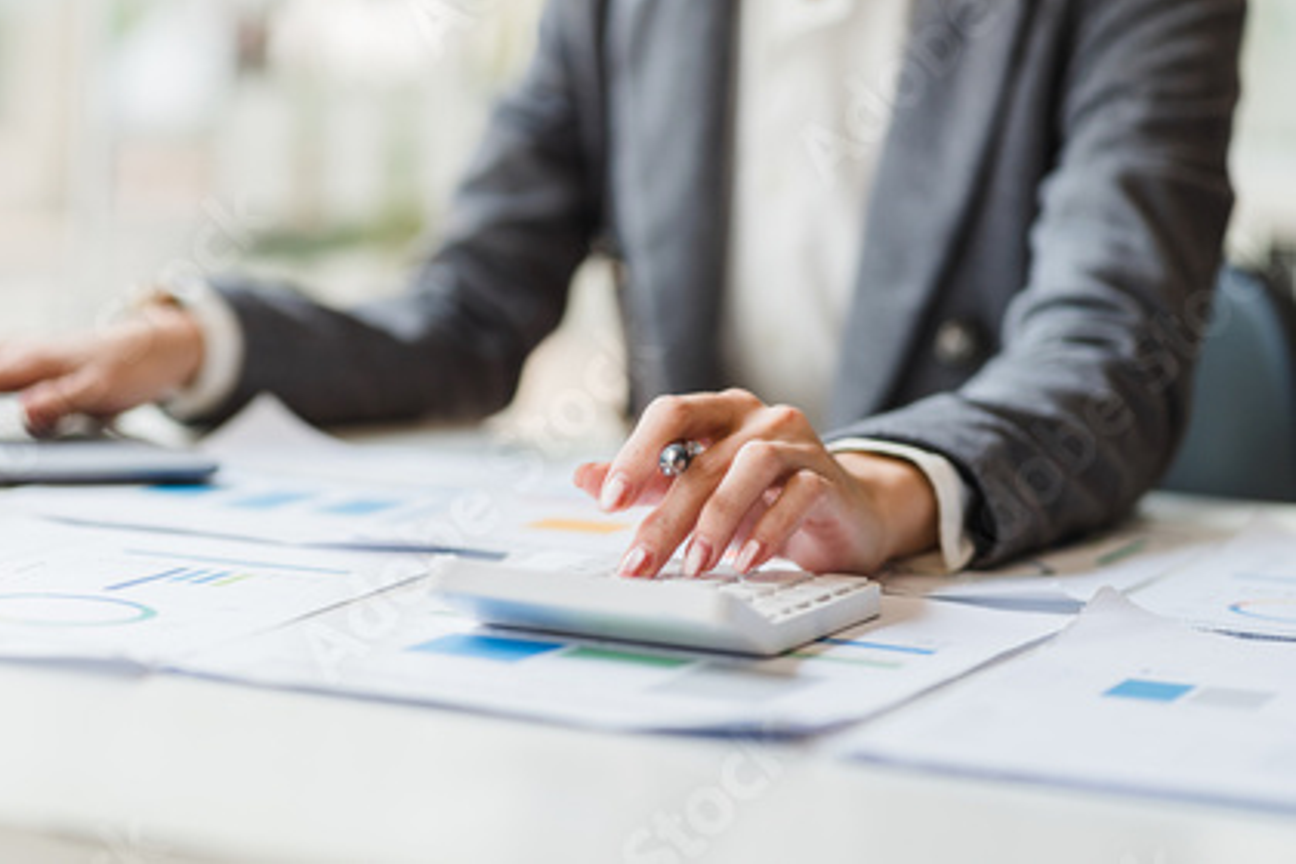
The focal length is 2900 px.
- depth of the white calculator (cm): 93
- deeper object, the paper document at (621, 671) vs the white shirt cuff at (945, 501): white shirt cuff
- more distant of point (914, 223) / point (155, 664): point (914, 223)
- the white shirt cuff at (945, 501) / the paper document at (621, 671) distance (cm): 25
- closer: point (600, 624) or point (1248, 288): point (600, 624)
